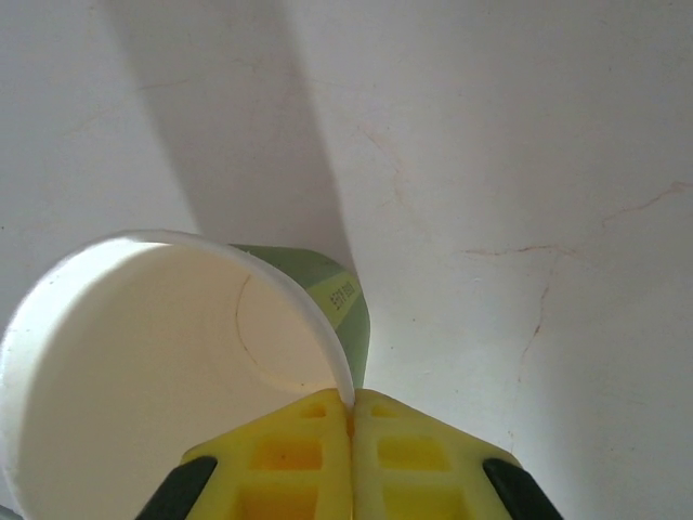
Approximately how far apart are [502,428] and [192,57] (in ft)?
0.71

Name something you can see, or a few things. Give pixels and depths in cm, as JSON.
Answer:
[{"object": "cup wall", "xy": [162, 368], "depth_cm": 14.2}]

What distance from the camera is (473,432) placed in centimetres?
18.8

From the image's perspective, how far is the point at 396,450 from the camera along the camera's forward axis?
72 millimetres

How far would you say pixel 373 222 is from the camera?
0.19 meters

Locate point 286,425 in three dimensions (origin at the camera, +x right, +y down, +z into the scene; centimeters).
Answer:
(-1.0, 2.9, 7.5)

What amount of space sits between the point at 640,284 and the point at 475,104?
0.321 ft

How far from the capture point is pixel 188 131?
19.9 centimetres

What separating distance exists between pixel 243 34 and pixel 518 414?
0.678ft

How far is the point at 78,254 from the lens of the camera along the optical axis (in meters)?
0.09

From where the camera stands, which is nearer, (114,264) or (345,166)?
(114,264)

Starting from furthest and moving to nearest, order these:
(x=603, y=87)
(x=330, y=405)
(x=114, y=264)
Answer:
1. (x=603, y=87)
2. (x=114, y=264)
3. (x=330, y=405)

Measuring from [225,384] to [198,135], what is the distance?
11.3 cm

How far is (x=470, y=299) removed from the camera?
0.18 metres

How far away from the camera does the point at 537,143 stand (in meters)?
0.17

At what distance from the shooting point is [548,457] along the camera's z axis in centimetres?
18.3

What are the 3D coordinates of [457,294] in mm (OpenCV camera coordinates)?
(49, 15, 183)

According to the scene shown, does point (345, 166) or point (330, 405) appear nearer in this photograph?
point (330, 405)
